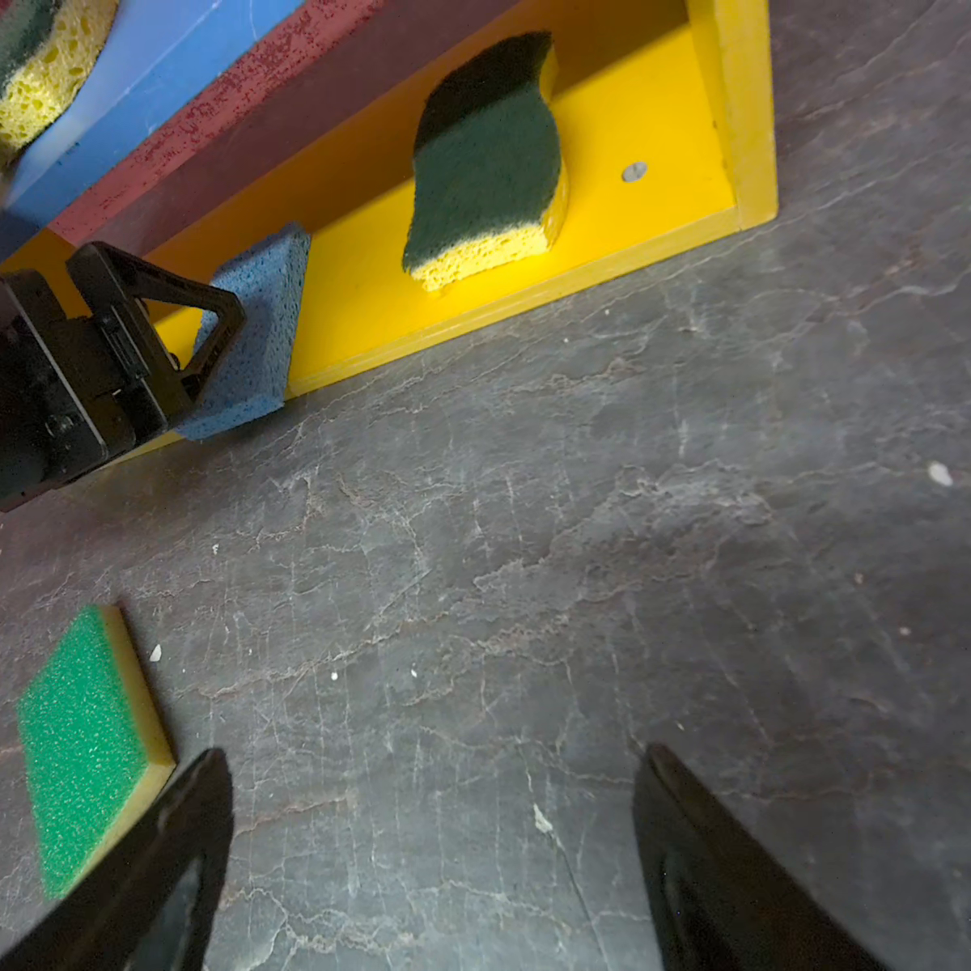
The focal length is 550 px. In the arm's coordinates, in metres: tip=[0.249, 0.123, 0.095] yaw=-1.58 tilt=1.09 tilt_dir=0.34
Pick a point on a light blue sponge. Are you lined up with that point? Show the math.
Light blue sponge: pixel (257, 370)
Where the gripper would land if lowered vertically: (588, 796)
Gap right in the image: about -0.140 m
Gap up in the image: about 0.185 m
Image right, in the arm's axes = (cos(yaw), sin(yaw)) = (cos(-1.58), sin(-1.58)) = (-0.009, -1.000)
Image up, in the arm's axes = (-sin(yaw), cos(yaw)) = (1.000, -0.009)
Move = gap right * image right + gap up * image up = -0.140 * (-0.009, -1.000) + 0.185 * (1.000, -0.009) = (0.186, 0.138) m
Goal = tip + move = (0.249, 0.123) + (0.186, 0.138) = (0.435, 0.261) m
Distance to move = sqrt(0.186^2 + 0.138^2) = 0.232 m
Lined up (within 0.02 m)? 0.232 >= 0.02, so no
